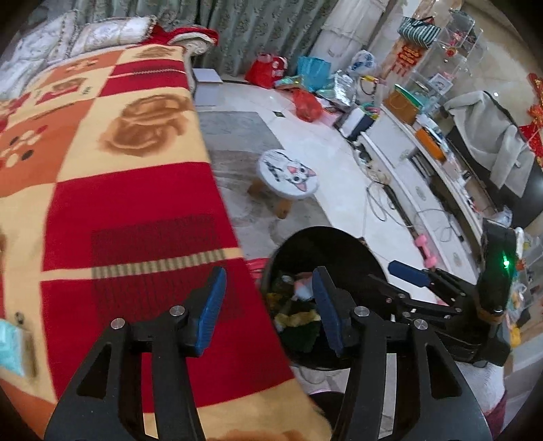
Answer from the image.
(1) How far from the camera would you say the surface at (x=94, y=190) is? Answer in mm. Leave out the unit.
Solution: 186
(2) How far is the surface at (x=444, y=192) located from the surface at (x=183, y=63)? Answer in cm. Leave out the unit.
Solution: 163.5
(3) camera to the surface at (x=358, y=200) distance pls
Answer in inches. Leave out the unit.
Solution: 47.3
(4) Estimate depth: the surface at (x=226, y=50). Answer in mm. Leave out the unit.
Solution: 1439
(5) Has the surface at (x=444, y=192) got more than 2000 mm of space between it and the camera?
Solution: no
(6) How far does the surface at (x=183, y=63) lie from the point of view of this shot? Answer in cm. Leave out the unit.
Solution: 48.8
